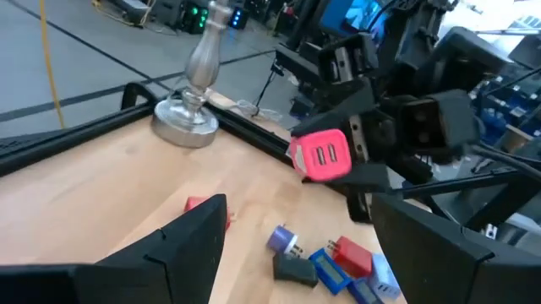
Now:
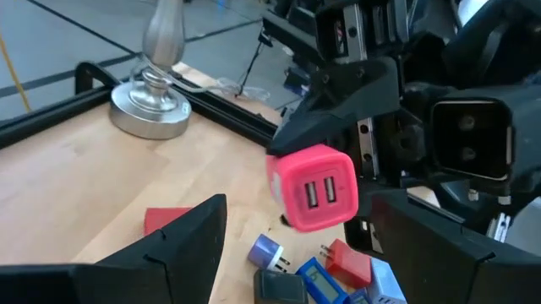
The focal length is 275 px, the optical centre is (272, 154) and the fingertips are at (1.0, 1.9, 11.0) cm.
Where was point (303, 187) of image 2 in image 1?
[315, 150]
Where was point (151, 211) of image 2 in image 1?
[192, 200]
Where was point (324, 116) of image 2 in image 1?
[326, 114]
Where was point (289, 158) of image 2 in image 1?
[305, 136]
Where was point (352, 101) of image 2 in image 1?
[343, 104]
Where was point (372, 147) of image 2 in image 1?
[362, 139]
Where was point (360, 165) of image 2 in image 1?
[355, 153]
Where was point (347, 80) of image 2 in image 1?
[340, 93]
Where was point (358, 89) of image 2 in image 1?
[347, 97]
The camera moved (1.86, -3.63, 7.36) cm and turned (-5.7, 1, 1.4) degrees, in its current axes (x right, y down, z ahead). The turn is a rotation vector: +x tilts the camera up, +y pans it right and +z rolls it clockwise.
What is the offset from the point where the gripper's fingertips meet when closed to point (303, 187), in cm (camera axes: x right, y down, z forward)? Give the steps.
Match in image 1: (315, 150)
Lens distortion: small
Corrected for the turn = (315, 150) rotated by (5.7, -1, -1.4) degrees = (310, 122)
Disparity in y = 122 − 187 = -65 px
Pixels from centre = 122 − 154 = -32 px
Depth = (focal length × move down − pixels from centre × move ahead) / disparity = (275 × (-3.63) − (-32) × 7.36) / (-65) = (-998.25 − (-235.52)) / (-65) = -762.73 / (-65) = 11.7 cm
Right of the camera = (x − centre x) × depth / focal length = (303 − 272) × 11.7 / 275 = 1.3 cm
Down from the camera = (y − centre y) × depth / focal length = (187 − 154) × 11.7 / 275 = 1.4 cm
From the fingertips = (right, down, depth) − fingertips = (1.3, 1.4, 11.7) − (1.0, 1.9, 11.0) = (0.3, -0.5, 0.7) cm
Between the fingers? maybe
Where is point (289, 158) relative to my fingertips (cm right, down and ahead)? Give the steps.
Match in image 1: (305, 136)
Lens distortion: small
Corrected for the turn = (305, 136) rotated by (5.7, -1, -1.4) degrees = (300, 108)
Disparity in y = 108 − 158 = -50 px
Pixels from centre = 108 − 154 = -46 px
Depth = (focal length × move down − pixels from centre × move ahead) / disparity = (275 × (-3.63) − (-46) × 7.36) / (-50) = (-998.25 − (-338.56)) / (-50) = -659.69 / (-50) = 13.2 cm
Right of the camera = (x − centre x) × depth / focal length = (289 − 272) × 13.2 / 275 = 0.8 cm
Down from the camera = (y − centre y) × depth / focal length = (158 − 154) × 13.2 / 275 = 0.2 cm
From the fingertips = (right, down, depth) − fingertips = (0.8, 0.2, 13.2) − (1.0, 1.9, 11.0) = (-0.2, -1.7, 2.2) cm
Between the fingers? no
